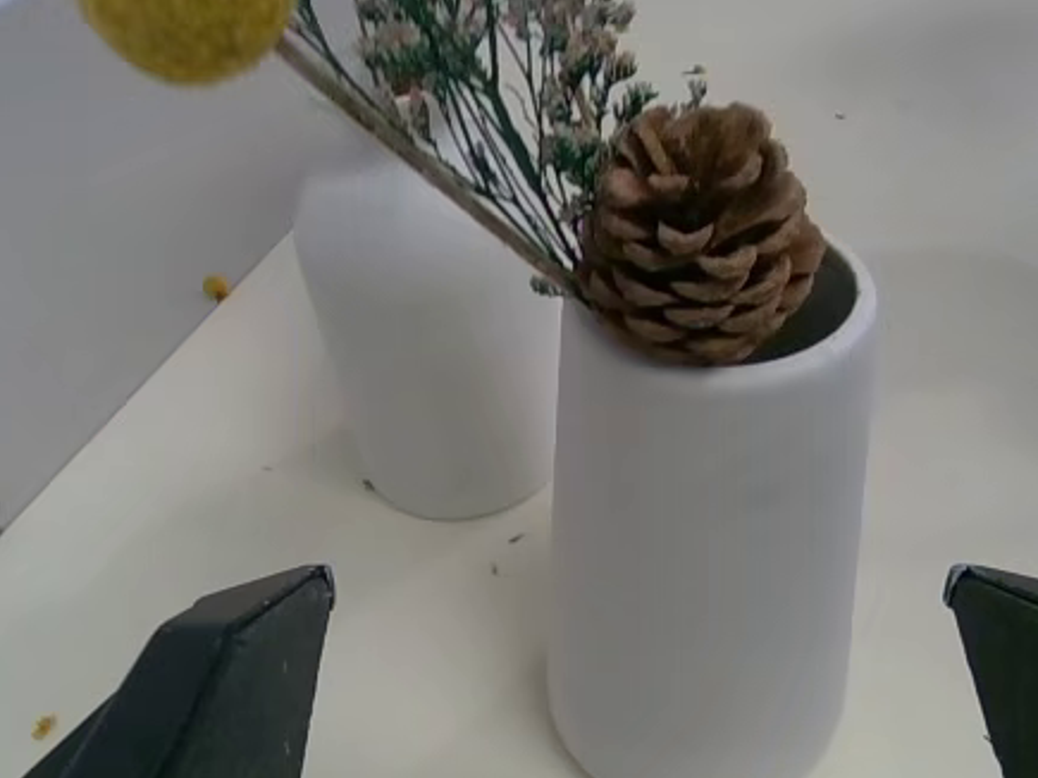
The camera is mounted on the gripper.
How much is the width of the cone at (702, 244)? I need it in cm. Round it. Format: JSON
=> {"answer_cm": 3}
